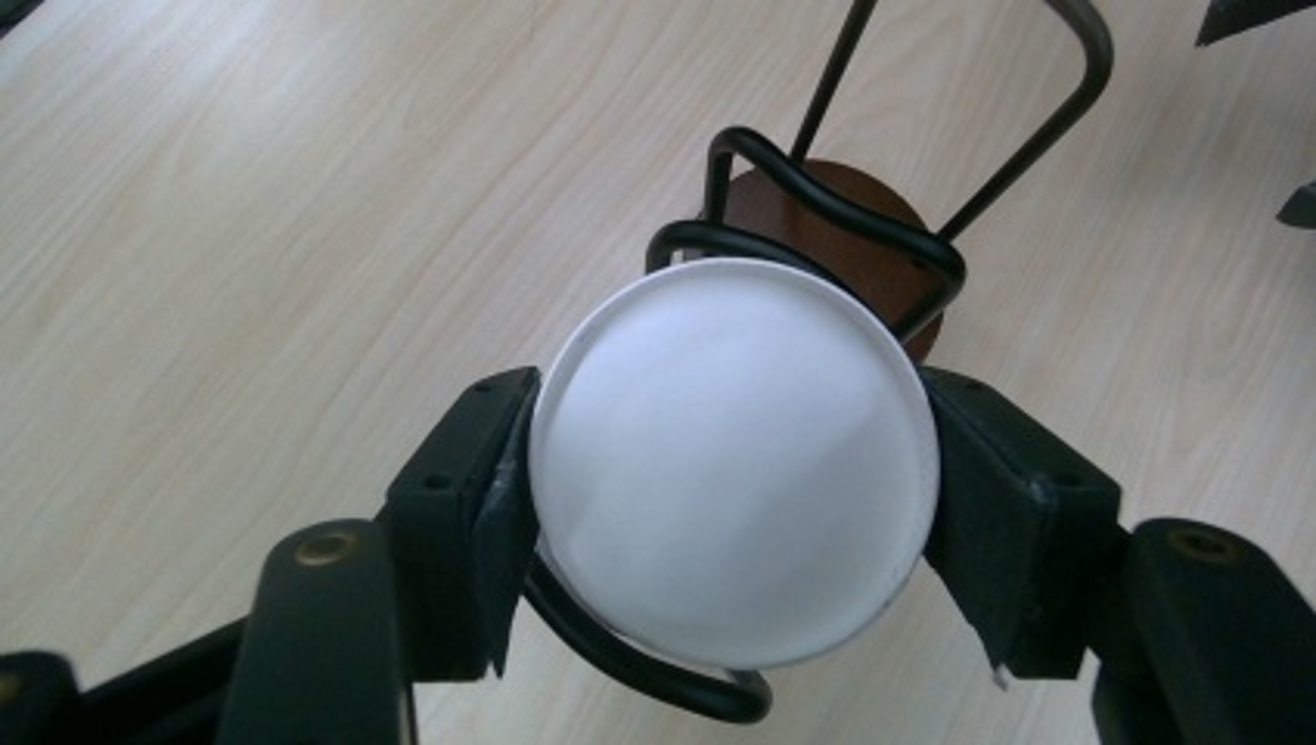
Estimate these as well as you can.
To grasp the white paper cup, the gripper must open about 5 cm.
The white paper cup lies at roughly 9 cm from the camera.
